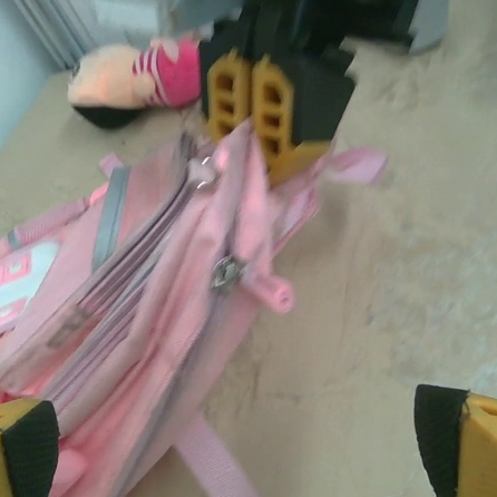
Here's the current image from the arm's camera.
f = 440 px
- Which one is closer to the fingertips here, the bag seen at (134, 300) or the pink strap? Answer in a sentence.
- Given the bag and the pink strap, the closer one to the gripper is the bag.
